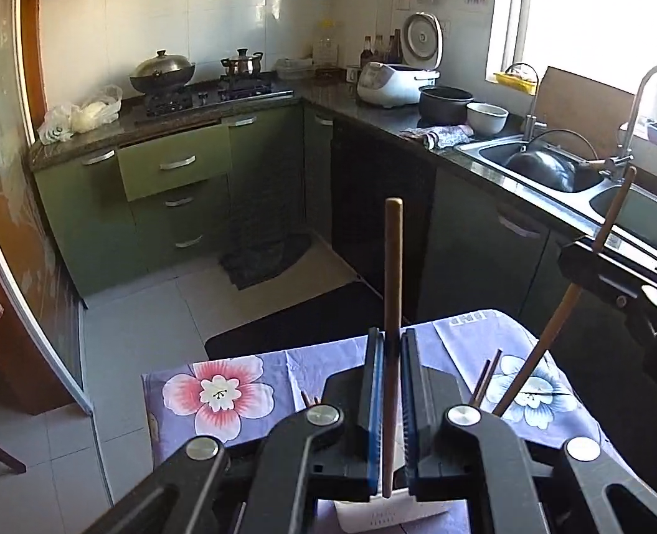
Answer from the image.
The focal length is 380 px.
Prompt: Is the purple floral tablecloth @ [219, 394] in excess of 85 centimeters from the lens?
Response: No

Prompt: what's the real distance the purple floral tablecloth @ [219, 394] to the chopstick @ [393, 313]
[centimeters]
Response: 47.3 centimeters

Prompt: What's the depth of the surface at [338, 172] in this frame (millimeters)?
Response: 1584 millimeters

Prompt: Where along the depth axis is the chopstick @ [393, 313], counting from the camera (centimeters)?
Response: 12.3 centimeters

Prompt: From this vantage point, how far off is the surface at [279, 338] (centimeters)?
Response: 156.7 centimeters

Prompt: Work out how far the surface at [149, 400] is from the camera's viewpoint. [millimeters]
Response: 513 millimeters

